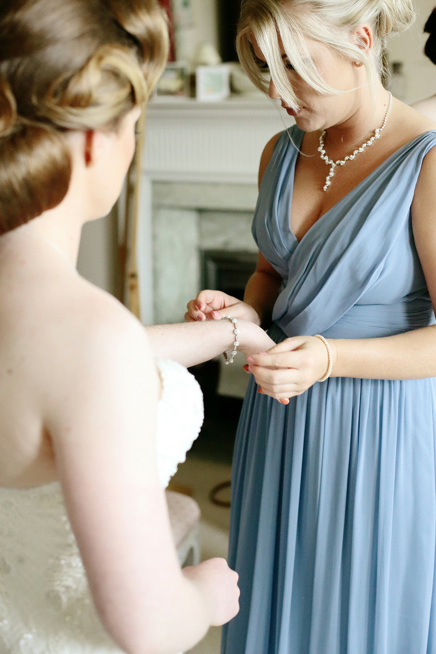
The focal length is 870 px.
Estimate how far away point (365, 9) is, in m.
1.18
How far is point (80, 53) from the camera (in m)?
0.84
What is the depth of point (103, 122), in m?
0.86
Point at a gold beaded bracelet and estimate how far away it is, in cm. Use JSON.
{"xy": [330, 358], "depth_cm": 120.3}
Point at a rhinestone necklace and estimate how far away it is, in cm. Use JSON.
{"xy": [354, 153], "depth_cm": 130.0}
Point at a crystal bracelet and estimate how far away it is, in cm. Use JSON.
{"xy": [236, 339], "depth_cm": 122.9}
